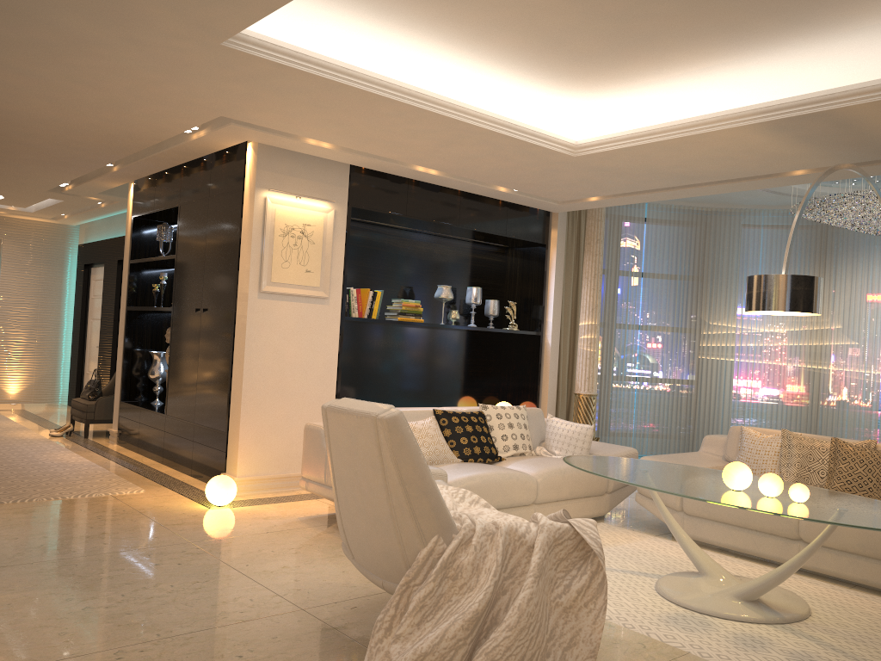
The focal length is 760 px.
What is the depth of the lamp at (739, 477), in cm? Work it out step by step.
Edges: (721, 475), (753, 476)
True span ≈ 15.9 cm
Span in the image = √((753 - 721)² + (476 - 475)²) = 32 px
Distance from the camera = focal length · true span / span in the image = 760 · 15.9 / 32 = 377.6 cm
